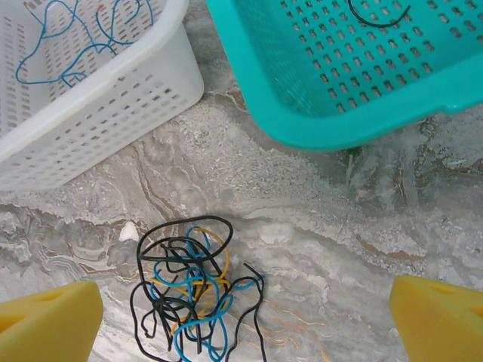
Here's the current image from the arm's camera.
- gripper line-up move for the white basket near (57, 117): Left: 10.9 cm; up: 3.3 cm.
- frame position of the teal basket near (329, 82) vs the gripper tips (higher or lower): Higher.
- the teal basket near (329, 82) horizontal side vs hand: Right.
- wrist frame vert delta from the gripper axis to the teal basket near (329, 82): Up: 4.4 cm.
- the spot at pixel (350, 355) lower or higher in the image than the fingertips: Lower.
